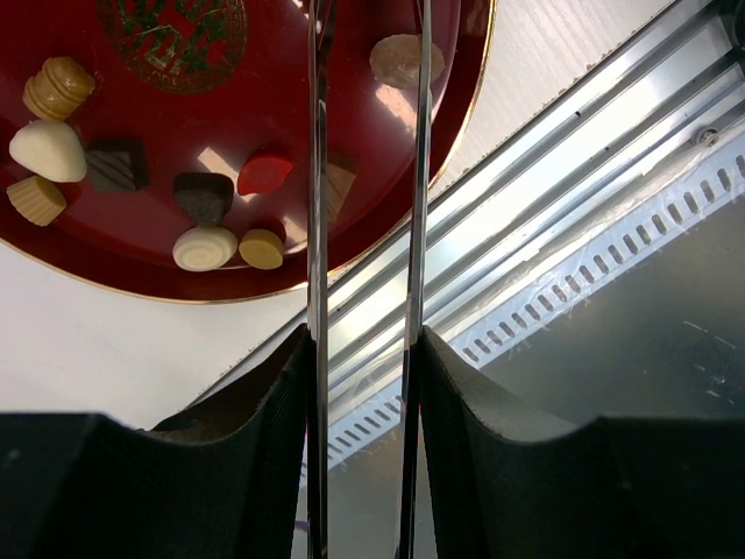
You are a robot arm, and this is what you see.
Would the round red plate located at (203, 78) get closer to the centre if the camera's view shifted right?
no
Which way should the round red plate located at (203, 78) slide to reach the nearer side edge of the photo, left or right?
left
